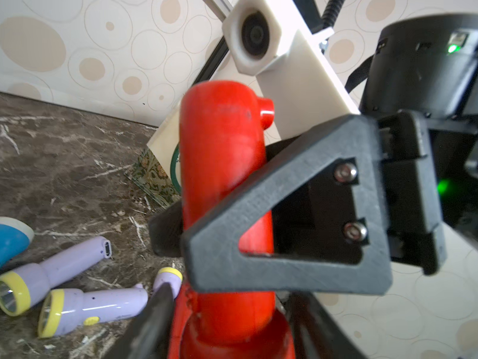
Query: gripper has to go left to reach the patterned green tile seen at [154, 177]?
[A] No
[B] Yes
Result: B
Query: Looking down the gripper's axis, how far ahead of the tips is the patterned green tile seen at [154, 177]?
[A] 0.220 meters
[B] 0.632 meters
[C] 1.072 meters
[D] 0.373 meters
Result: D
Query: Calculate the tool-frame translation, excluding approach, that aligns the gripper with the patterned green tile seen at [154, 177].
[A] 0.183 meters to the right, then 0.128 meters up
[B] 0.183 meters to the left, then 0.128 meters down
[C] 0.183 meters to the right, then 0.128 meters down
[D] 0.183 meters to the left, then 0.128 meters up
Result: B
